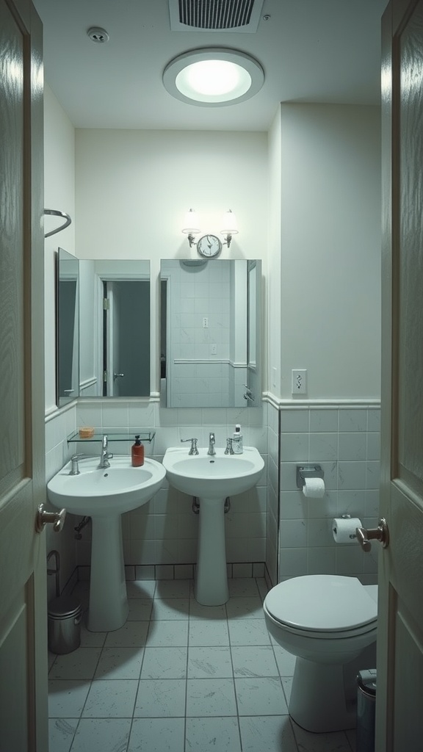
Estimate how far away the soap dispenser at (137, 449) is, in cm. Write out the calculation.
Edges: (137, 435), (137, 467)
Physical size ≈ 17.0 cm
Size in pixels = 467 − 435 = 32 px
Focal length ≈ 470 px
Distance from the camera = focal length × physical size ÷ size in pixels = 470 × 17.0 ÷ 32 = 249.7 cm
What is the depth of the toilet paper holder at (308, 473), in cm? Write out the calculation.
Edges: (296, 476), (324, 476)
Physical size ≈ 14.1 cm
Size in pixels = 324 − 296 = 28 px
Distance from the camera = focal length × physical size ÷ size in pixels = 470 × 14.1 ÷ 28 = 236.7 cm
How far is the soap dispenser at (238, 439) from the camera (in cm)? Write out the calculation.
Edges: (236, 424), (238, 454)
Physical size ≈ 16.7 cm
Size in pixels = √((238 − 236)² + (454 − 424)²) = 30 px
Distance from the camera = focal length × physical size ÷ size in pixels = 470 × 16.7 ÷ 30 = 261.6 cm
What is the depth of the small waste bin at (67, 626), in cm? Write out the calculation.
Edges: (63, 596), (63, 655)
Physical size ≈ 26.2 cm
Size in pixels = 655 − 596 = 59 px
Distance from the camera = focal length × physical size ÷ size in pixels = 470 × 26.2 ÷ 59 = 208.7 cm
